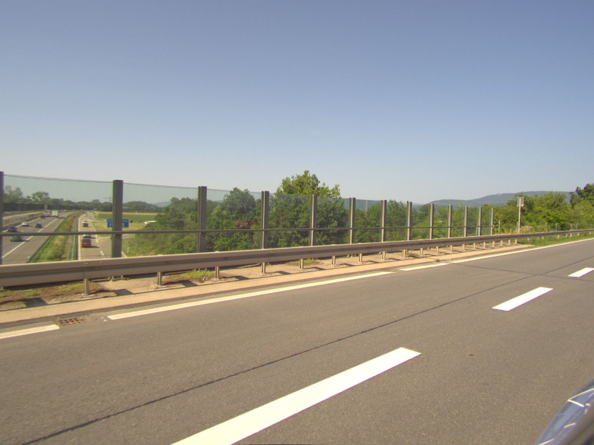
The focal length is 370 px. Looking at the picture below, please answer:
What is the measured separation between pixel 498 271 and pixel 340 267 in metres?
4.53

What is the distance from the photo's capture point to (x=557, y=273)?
416 inches

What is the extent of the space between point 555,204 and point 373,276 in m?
39.8

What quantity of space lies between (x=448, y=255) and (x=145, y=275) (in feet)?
37.2

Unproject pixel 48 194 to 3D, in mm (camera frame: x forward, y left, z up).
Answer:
(6788, 4697, 510)

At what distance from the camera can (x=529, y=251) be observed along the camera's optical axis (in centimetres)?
1835

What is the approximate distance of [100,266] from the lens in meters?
6.20

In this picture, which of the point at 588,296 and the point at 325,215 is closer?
the point at 588,296

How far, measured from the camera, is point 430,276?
975 cm

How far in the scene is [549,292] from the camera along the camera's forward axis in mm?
7760

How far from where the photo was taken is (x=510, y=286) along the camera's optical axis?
8.28 meters

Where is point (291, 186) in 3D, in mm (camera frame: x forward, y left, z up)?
(36566, 511, 3445)

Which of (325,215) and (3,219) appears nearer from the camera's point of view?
(3,219)

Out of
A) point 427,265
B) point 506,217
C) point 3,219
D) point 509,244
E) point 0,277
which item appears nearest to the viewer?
point 0,277

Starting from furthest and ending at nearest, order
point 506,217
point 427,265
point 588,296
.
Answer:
1. point 506,217
2. point 427,265
3. point 588,296

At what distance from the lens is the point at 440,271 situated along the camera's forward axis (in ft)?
35.0

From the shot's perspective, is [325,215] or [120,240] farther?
[325,215]

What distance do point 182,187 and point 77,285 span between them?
308 cm

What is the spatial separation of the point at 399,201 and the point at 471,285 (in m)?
38.8

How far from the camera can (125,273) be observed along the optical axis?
6443 mm

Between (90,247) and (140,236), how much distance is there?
1.03 m

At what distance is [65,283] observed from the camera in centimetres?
698

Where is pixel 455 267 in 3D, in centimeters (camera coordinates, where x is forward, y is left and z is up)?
(1163, -490, -135)
